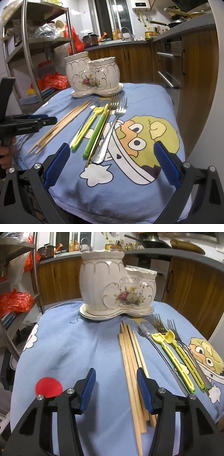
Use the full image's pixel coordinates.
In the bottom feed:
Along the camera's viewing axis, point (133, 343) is 18 cm out.
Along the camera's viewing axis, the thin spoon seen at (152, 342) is 19 cm out.
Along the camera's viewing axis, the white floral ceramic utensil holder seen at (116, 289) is 18 cm out.
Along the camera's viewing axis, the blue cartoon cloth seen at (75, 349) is 16 cm out.
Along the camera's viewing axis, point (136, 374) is 13 cm out.
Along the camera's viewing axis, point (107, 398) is 11 cm out.
